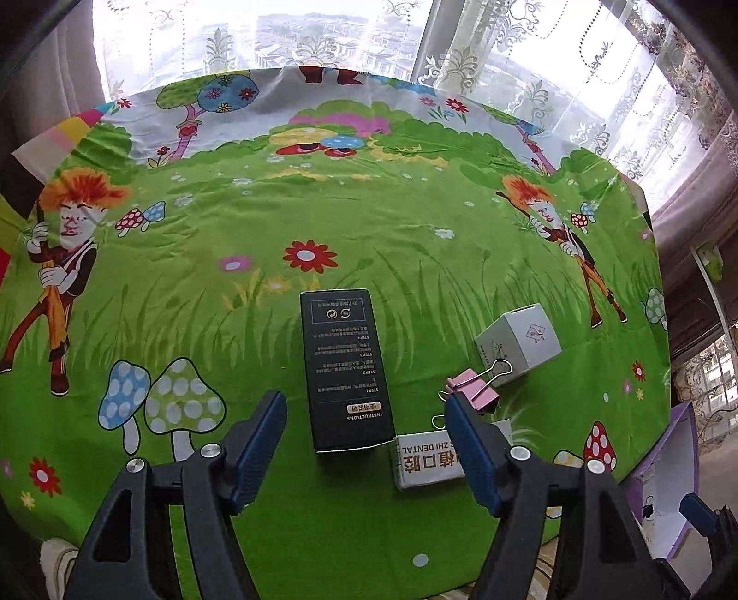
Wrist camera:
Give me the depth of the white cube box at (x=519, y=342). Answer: 16 cm.
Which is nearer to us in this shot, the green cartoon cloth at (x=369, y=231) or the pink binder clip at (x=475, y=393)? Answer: The pink binder clip.
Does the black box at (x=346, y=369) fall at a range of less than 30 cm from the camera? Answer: Yes.
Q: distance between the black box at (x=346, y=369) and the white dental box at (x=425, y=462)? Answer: 7 cm.
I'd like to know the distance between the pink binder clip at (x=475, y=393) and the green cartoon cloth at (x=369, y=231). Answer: 16 cm.
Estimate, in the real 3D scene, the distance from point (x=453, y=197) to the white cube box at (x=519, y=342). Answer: 20 cm.
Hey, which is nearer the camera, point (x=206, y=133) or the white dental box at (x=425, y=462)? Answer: The white dental box at (x=425, y=462).
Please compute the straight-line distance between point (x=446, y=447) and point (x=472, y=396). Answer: 3 cm.
